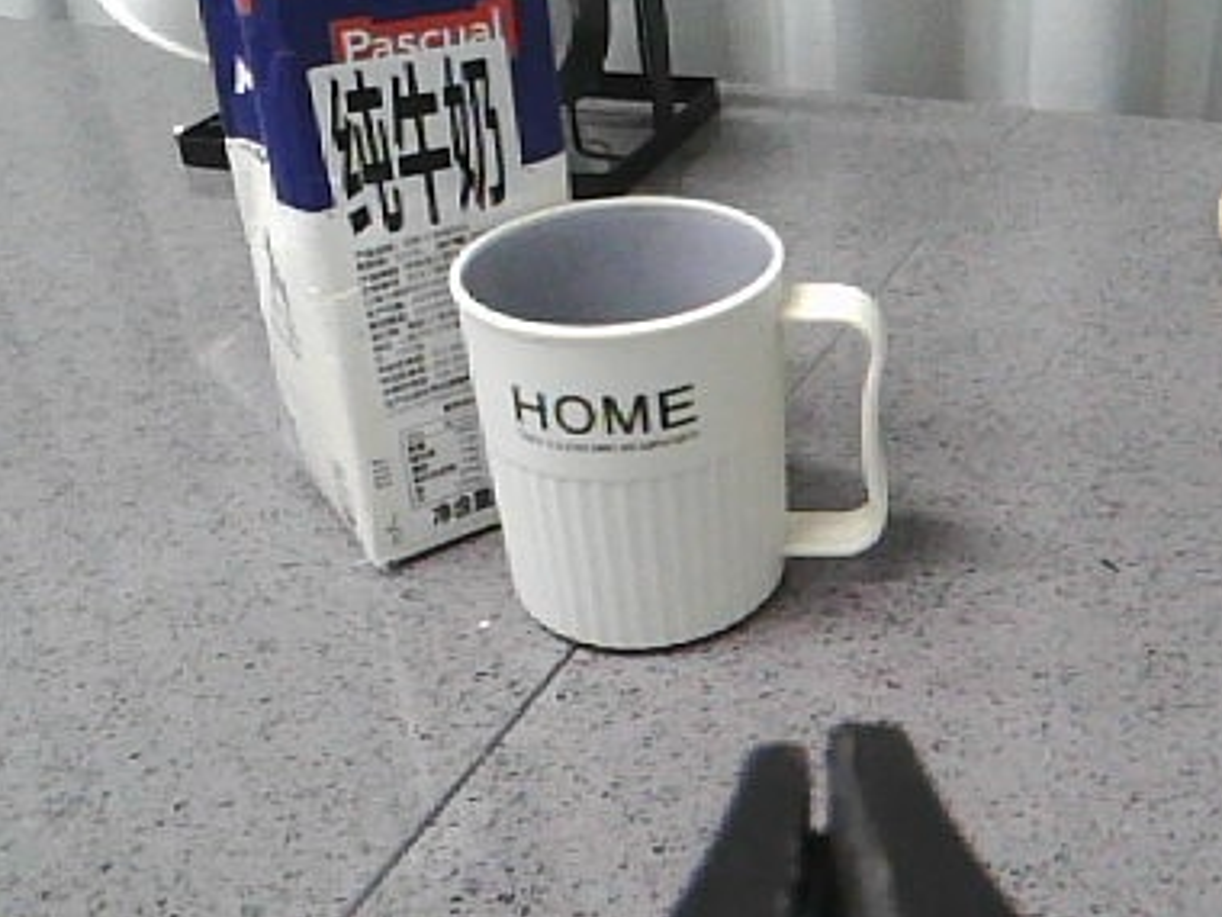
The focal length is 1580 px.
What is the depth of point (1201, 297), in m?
0.58
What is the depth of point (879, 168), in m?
0.70
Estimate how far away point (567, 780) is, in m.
0.38
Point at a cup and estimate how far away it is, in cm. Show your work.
Pixel: (577, 297)
Edge pixels: (644, 198), (732, 624)
Span in pixels = √((732 − 644)² + (624 − 198)²) = 435 px
True span ≈ 11.5 cm
Depth = focal length × true span / span in pixels = 1580 × 11.5 / 435 = 41.8 cm
